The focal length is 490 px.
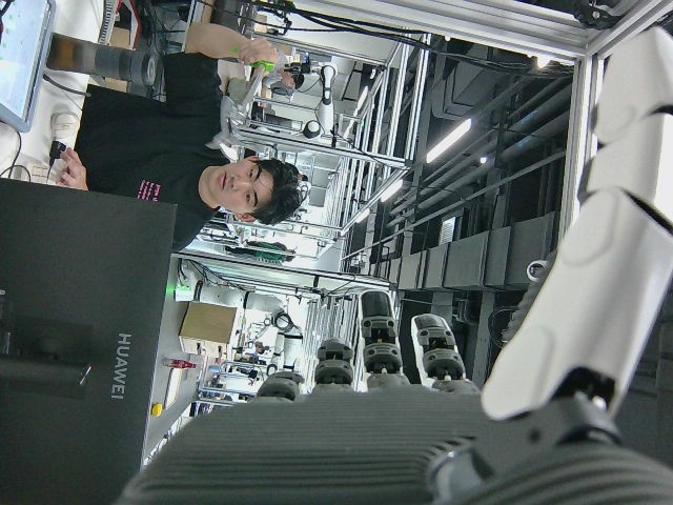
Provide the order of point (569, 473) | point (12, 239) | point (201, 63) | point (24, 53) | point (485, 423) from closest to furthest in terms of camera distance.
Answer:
point (569, 473) < point (485, 423) < point (12, 239) < point (24, 53) < point (201, 63)

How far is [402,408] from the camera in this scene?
0.115 m

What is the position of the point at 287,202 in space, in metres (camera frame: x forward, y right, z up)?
(1.480, -0.153, 0.162)

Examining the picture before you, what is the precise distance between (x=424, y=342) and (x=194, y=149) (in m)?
1.381

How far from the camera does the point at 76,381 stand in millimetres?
689

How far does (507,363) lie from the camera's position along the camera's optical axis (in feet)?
0.365

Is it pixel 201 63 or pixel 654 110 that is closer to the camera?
pixel 654 110

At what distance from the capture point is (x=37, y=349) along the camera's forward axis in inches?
29.71

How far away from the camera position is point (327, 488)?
0.094 m

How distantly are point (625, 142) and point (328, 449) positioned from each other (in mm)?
100

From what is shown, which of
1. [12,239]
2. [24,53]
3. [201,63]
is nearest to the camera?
[12,239]

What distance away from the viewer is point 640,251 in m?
0.103

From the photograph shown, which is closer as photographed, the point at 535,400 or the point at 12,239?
the point at 535,400

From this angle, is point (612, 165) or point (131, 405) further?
point (131, 405)

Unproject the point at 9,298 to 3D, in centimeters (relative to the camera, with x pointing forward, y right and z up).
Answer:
(75.2, -50.8, -6.6)

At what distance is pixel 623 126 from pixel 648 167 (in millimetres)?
15

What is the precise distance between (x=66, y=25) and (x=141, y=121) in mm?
364

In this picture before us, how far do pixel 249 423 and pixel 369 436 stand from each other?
1.05 inches

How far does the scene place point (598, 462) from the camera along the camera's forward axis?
0.083 meters

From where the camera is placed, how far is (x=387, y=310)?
0.916ft

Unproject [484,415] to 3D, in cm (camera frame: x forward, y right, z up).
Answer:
(11.4, 3.4, -3.7)

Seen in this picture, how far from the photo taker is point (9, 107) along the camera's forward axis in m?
0.912

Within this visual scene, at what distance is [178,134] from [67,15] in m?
0.434
